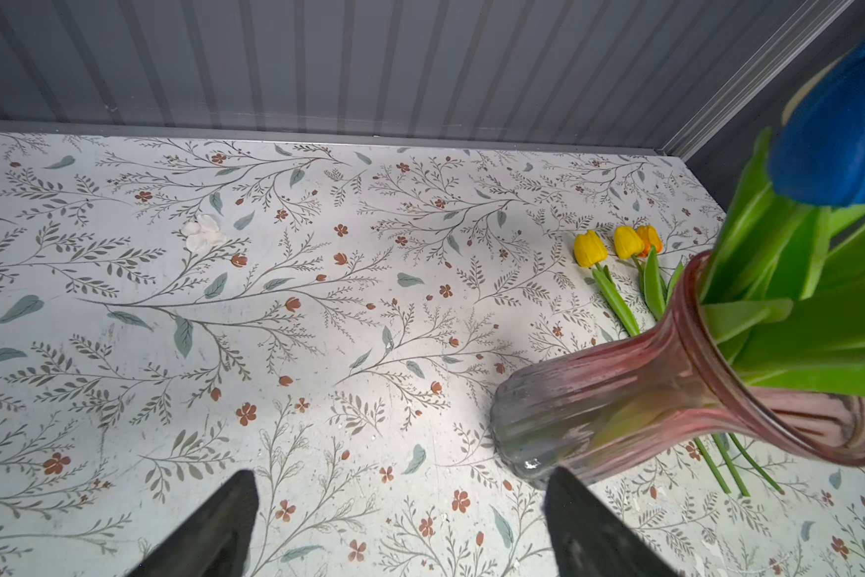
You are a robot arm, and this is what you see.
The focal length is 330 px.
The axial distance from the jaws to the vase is 10.1 centimetres.
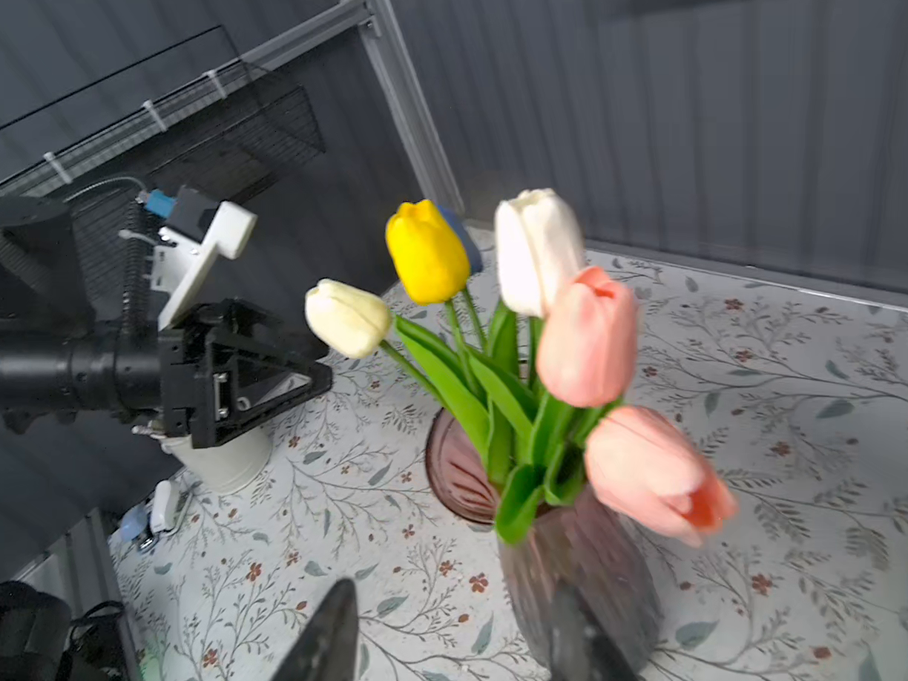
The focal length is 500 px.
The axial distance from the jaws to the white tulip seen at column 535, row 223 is 11.8 centimetres.
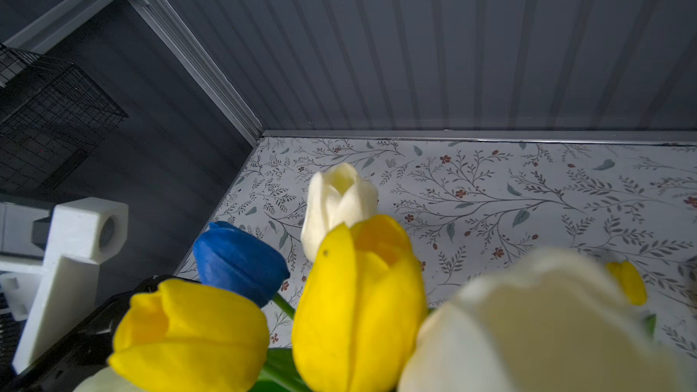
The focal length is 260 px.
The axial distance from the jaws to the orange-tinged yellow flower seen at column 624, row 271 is 15.6 centimetres.
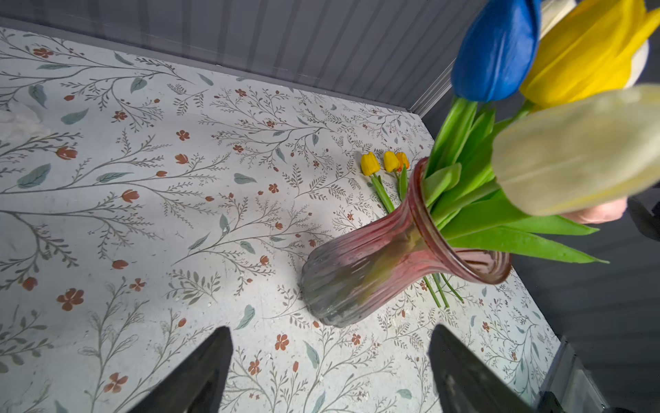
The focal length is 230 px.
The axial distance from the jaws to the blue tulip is 5.4 centimetres.
